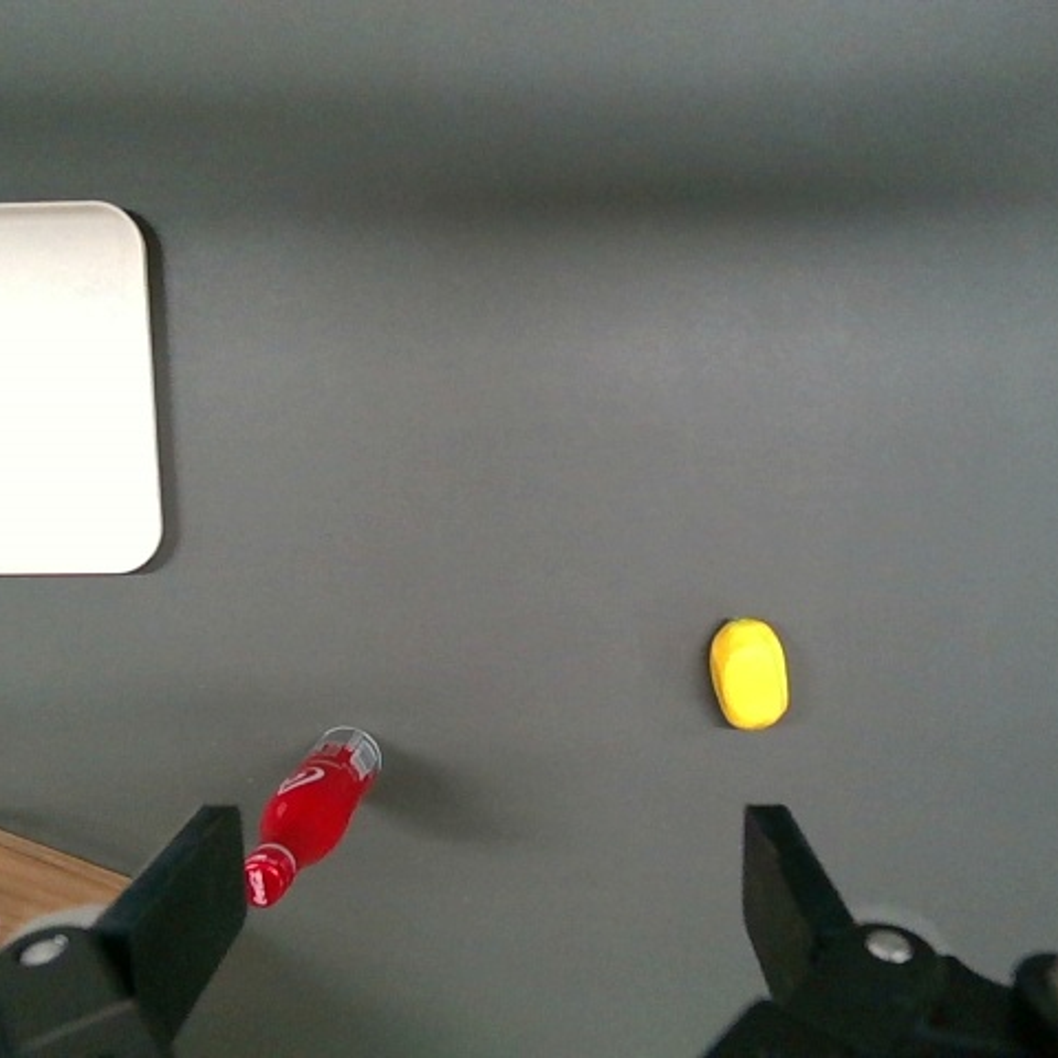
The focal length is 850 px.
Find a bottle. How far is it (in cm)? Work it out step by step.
Pixel: (314, 803)
Endpoints: (276, 795), (338, 840)
Apparent size = sqrt((338 - 276)^2 + (840 - 795)^2) = 77 px
Actual size ≈ 4.8 cm
Distance = focal length * actual size / apparent size = 850 * 4.8 / 77 = 53.0 cm
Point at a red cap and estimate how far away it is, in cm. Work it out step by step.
Pixel: (270, 871)
Endpoints: (271, 845), (271, 904)
Apparent size = 904 - 845 = 59 px
Actual size ≈ 3.1 cm
Distance = focal length * actual size / apparent size = 850 * 3.1 / 59 = 44.7 cm
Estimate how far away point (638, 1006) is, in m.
0.665
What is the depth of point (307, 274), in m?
0.606
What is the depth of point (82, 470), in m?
0.623
